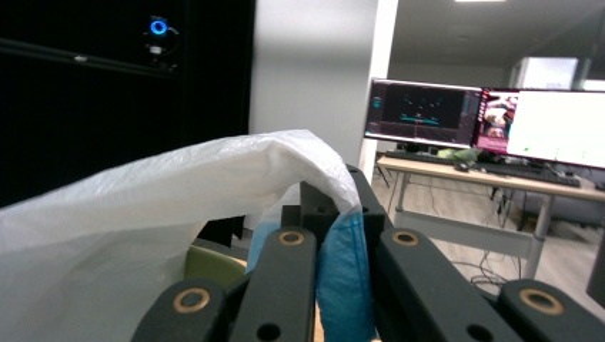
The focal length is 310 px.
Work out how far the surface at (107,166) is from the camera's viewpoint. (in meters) 1.285
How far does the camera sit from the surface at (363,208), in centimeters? 8.4
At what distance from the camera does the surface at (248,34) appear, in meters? 1.491
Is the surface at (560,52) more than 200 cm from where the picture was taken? yes
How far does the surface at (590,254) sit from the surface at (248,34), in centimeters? 305.8
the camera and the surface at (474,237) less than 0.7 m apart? no
